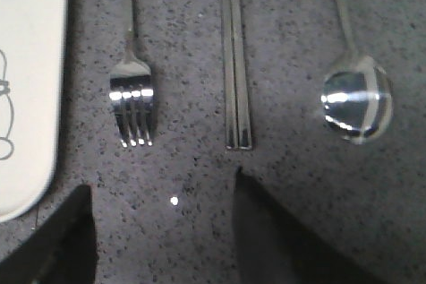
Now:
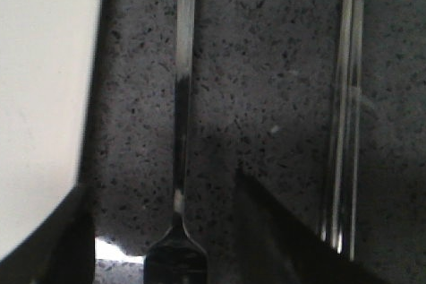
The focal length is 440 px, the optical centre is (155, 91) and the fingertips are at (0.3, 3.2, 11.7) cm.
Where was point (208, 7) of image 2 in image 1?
out of view
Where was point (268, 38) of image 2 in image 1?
out of view
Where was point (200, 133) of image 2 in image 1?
[142, 11]
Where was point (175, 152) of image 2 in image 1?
[127, 24]
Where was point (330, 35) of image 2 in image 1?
out of view
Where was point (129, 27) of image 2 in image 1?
out of view
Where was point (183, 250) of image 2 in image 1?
[135, 71]
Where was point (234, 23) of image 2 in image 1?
out of view
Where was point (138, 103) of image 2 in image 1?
[101, 0]
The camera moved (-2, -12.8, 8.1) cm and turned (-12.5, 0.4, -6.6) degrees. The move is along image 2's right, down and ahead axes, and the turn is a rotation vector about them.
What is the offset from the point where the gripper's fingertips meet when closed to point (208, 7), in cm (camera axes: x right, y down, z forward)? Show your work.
Match in image 1: out of view, so can't triangulate
Depth ≈ 18.6 cm
Right of the camera = (x - centre x) × depth / focal length = (208 - 155) × 18.6 / 440 = 2.2 cm
Down from the camera = (y - centre y) × depth / focal length = (7 - 91) × 18.6 / 440 = -3.6 cm
Offset = (right, down, depth) - fingertips = (2.2, -3.6, 18.6) - (0.3, 3.2, 11.7) = (1.9, -6.8, 6.9) cm
Is that point where the fingertips would close? no
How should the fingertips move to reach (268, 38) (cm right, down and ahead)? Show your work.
Match in image 1: out of view, so can't triangulate
Depth ≈ 18.3 cm
Right of the camera = (x - centre x) × depth / focal length = (268 - 155) × 18.3 / 440 = 4.7 cm
Down from the camera = (y - centre y) × depth / focal length = (38 - 91) × 18.3 / 440 = -2.2 cm
Offset = (right, down, depth) - fingertips = (4.7, -2.2, 18.3) - (0.3, 3.2, 11.7) = (4.4, -5.4, 6.6) cm
Is that point where the fingertips would close? no
